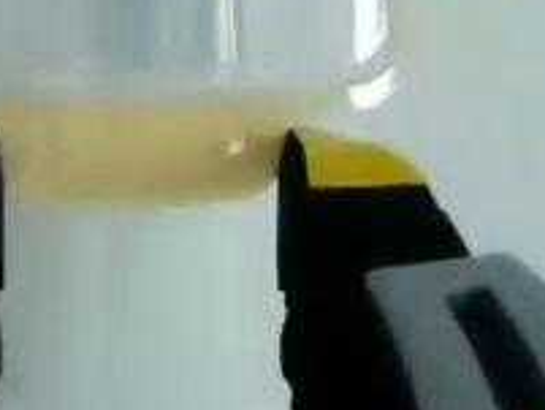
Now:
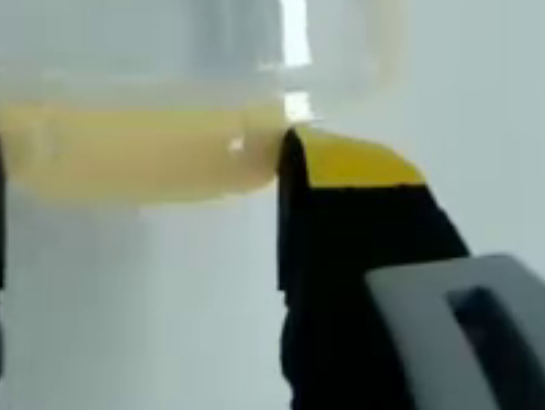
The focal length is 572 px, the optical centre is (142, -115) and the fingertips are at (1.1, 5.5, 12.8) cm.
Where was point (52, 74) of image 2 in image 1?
[51, 74]
